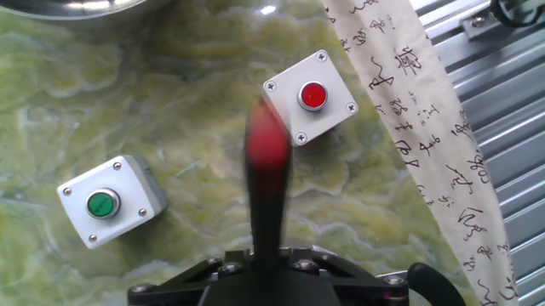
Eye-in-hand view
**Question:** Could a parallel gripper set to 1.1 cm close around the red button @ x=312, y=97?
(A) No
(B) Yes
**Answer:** A

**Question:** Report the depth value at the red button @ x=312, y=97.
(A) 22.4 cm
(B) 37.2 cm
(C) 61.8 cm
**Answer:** B

